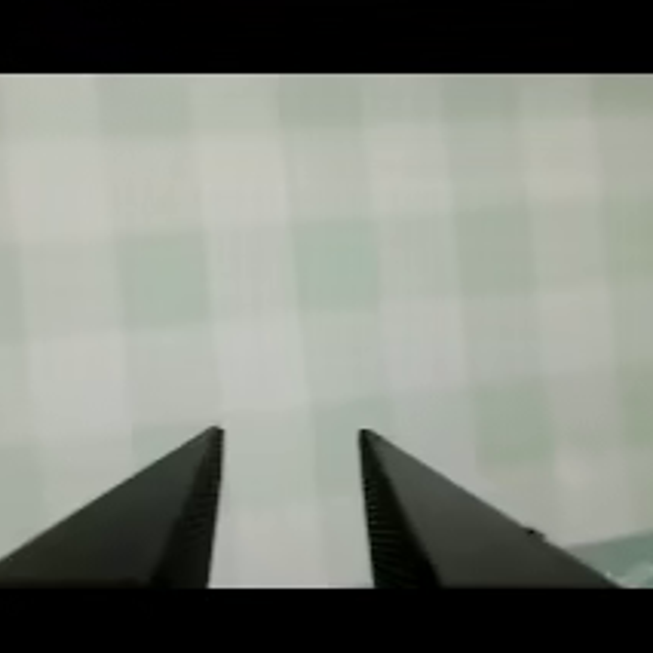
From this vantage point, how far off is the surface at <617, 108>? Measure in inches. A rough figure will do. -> 15 inches
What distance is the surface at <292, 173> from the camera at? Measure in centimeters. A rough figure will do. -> 33 centimeters
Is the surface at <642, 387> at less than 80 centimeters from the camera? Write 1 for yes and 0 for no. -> 1
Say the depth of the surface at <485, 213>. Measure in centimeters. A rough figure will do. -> 35 centimeters
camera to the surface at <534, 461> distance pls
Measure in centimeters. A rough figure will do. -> 35 centimeters
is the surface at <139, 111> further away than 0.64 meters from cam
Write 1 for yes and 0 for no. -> 0
